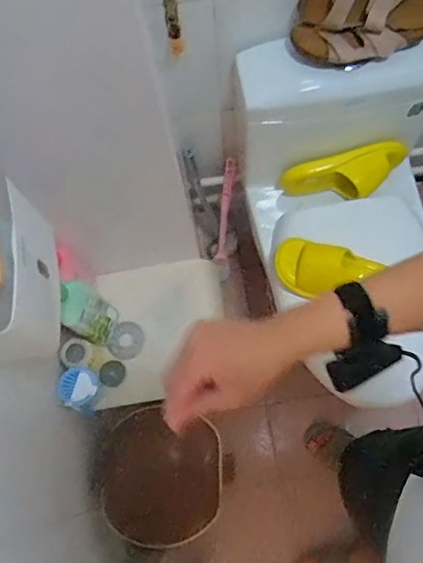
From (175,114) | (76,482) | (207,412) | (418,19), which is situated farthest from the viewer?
(175,114)

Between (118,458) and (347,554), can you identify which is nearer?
(118,458)

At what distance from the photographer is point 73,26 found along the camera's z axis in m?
0.906

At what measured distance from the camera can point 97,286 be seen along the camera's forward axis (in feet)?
3.745

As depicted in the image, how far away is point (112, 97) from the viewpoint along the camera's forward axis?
99.8 centimetres

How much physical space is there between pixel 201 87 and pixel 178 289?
44.1cm

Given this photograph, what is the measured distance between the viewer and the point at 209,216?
1423mm

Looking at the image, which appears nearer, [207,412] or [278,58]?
[207,412]

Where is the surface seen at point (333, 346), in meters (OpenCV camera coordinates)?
(0.109, 0.059, 0.448)

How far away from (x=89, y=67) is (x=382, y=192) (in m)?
0.641

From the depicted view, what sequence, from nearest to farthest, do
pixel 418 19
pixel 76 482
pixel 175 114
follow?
pixel 418 19 < pixel 76 482 < pixel 175 114

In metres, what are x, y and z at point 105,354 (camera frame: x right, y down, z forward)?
(-0.221, 0.155, 1.078)

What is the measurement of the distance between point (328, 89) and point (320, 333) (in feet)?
2.095

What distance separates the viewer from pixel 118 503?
3.373 ft

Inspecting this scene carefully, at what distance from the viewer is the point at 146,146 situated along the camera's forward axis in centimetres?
107.6

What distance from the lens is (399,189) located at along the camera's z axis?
1.118 meters

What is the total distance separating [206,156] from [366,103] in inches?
16.10

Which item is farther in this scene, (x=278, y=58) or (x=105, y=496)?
(x=105, y=496)

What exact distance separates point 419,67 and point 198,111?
452mm

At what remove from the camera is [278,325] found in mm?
457

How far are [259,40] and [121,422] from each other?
813mm

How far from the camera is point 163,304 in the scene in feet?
3.921

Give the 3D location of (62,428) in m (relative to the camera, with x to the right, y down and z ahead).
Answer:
(-0.289, 0.290, 1.003)
